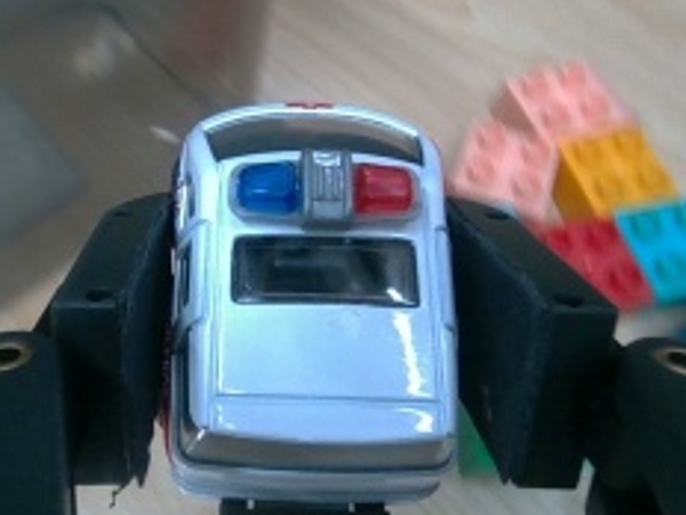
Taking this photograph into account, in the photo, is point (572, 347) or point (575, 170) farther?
point (575, 170)

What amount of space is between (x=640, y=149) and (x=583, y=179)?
0.079 feet

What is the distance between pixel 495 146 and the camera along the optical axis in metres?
0.239

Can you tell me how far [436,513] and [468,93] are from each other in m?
0.165

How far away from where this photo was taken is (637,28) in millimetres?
304

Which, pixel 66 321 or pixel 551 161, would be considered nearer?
pixel 66 321

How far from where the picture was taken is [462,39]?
0.291 meters

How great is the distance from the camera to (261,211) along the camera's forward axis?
3.33 inches

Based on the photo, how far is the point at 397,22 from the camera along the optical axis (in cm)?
29.1

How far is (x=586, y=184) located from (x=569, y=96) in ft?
0.129

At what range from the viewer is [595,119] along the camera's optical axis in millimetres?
252

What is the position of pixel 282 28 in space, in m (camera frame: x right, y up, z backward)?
(-0.027, 0.103, -0.283)

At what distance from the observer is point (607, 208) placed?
0.775 ft

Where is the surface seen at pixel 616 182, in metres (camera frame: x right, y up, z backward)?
(0.093, 0.027, -0.239)

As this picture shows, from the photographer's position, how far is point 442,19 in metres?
0.295

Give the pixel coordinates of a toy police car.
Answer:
(308, 309)

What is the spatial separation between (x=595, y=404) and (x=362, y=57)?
0.744 feet
